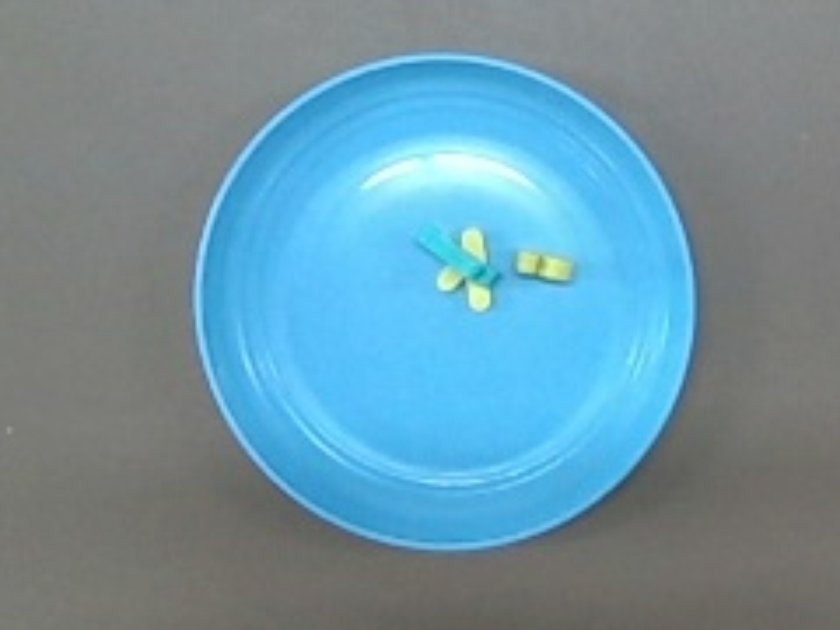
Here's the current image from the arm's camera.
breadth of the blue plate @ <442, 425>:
0.197 m
